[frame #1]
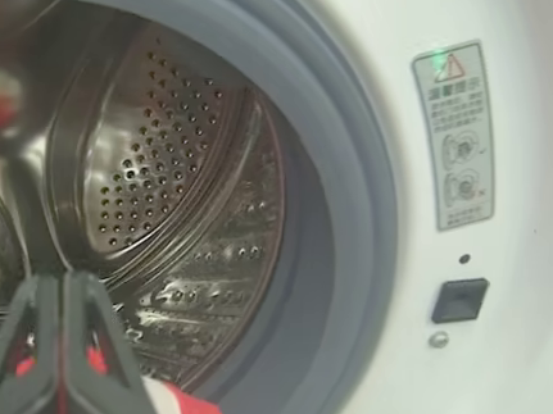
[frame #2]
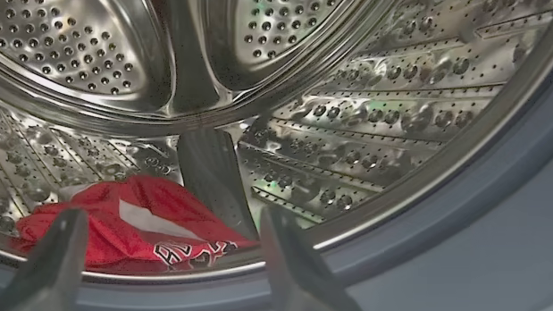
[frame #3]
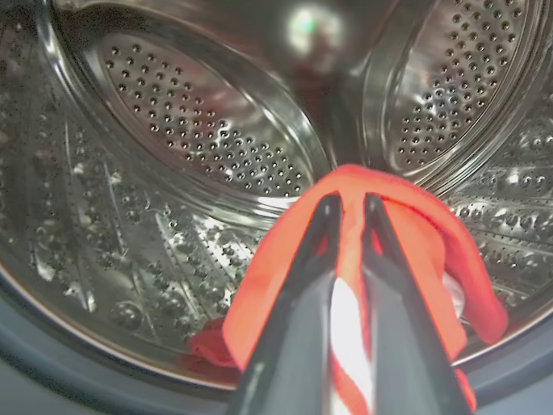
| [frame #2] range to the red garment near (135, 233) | 28.0 cm. |
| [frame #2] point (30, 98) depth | 46.0 cm. |
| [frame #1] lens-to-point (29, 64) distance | 57.6 cm. |
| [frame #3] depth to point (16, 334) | 19.9 cm. |
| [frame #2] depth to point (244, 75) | 55.3 cm. |
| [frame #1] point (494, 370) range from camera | 35.4 cm. |
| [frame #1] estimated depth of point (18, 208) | 63.0 cm. |
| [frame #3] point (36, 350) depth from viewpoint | 20.8 cm. |
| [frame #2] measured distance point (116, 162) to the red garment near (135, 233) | 21.7 cm. |
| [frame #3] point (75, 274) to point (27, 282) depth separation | 4.0 cm. |
